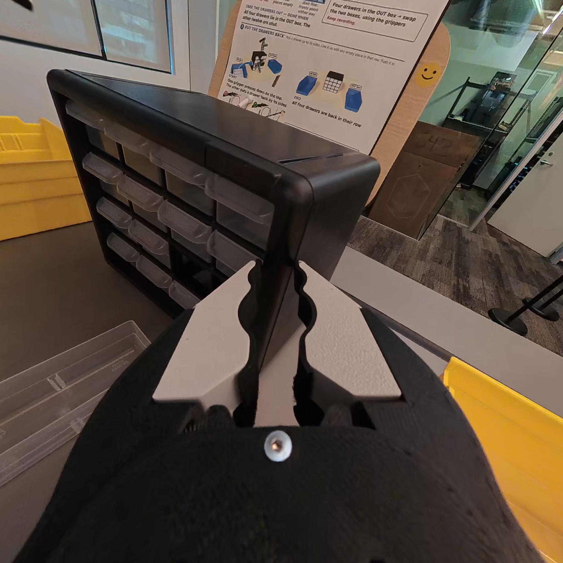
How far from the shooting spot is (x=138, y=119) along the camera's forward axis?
0.517 feet

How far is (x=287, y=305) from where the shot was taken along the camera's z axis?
7.73 inches

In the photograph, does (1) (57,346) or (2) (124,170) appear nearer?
(2) (124,170)

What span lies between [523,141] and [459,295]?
407.6 cm

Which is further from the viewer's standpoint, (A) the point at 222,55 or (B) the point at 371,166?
(A) the point at 222,55

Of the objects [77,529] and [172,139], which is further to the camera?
[172,139]

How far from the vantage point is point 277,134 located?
0.191 metres

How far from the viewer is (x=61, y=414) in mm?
199

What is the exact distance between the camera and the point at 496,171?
426.5 cm

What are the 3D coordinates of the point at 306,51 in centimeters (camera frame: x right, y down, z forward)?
(3.4, -32.0, 32.8)

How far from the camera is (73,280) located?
0.303 metres

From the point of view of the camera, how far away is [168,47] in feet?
8.468

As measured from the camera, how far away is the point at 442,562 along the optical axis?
0.120 feet

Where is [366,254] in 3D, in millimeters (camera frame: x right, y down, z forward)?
(741, -238, 2048)

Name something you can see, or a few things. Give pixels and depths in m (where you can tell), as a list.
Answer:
- cabinet [182, 114]: 0.164 m
- clear drawer [61, 381]

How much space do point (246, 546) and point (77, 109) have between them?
0.976 ft

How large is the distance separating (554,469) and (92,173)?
1.601ft

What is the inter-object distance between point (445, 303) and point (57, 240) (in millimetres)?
660
